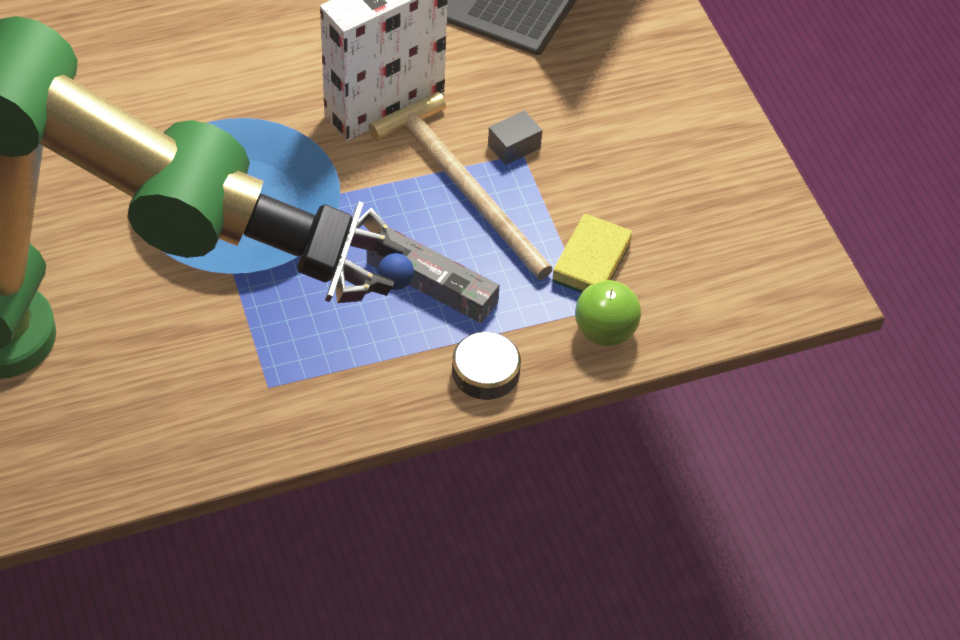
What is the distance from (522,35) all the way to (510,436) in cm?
80.3

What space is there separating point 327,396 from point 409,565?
80.6 cm

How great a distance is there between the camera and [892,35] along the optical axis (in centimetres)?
392.3

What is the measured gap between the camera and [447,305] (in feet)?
8.188

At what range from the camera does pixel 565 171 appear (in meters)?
2.643

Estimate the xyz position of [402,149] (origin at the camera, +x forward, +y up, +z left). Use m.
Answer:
(2.656, 0.233, 0.106)

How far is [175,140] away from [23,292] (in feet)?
1.260

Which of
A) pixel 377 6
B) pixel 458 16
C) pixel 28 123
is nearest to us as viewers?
pixel 28 123

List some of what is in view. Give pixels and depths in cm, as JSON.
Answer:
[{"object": "sponge", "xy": [591, 254], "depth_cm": 252.2}, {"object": "can", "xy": [486, 365], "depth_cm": 240.0}]

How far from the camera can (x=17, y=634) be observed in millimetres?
3050

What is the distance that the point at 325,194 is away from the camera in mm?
2579

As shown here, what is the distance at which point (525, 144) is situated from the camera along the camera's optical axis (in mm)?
2637

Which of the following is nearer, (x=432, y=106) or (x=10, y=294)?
(x=10, y=294)

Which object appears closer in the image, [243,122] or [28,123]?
[28,123]

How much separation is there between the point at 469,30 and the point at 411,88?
180mm

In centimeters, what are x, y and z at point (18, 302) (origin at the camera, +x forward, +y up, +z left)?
(233.2, 2.1, 55.4)

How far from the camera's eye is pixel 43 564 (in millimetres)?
3126

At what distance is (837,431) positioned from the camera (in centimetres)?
333.8
